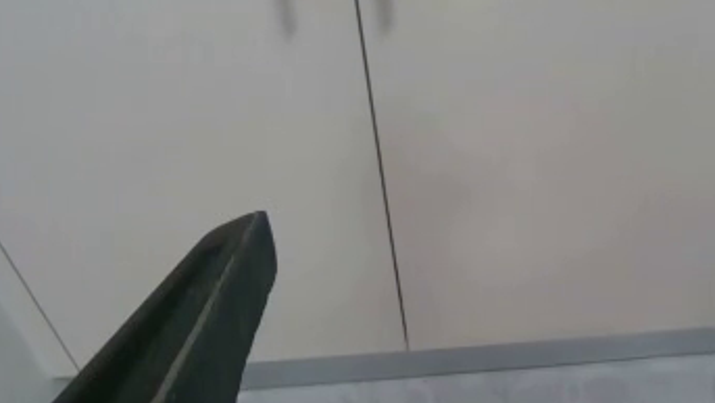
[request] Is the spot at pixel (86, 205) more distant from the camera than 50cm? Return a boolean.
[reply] True
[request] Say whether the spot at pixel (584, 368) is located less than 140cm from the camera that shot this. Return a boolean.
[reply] True
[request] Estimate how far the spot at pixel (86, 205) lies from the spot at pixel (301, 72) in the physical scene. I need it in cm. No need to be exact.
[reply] 26cm
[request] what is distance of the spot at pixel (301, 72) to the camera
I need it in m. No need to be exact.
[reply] 0.61m
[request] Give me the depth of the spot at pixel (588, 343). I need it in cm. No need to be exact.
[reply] 87cm
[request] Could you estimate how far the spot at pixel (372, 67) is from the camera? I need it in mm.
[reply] 598mm
